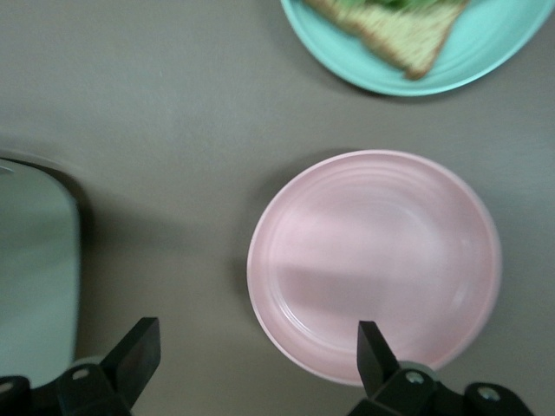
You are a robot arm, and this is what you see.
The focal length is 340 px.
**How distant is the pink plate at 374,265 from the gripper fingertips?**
0.157 m

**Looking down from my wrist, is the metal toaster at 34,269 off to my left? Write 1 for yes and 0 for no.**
1

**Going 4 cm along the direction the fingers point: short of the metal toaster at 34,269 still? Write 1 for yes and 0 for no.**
1

